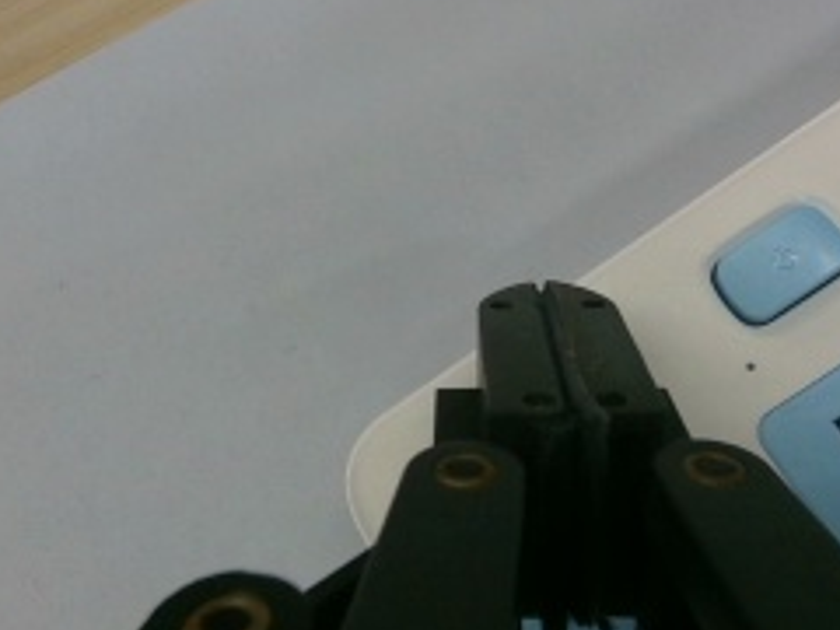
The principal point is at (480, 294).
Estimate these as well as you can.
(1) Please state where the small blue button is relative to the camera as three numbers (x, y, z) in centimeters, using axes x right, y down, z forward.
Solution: (4.3, -0.5, 10.7)
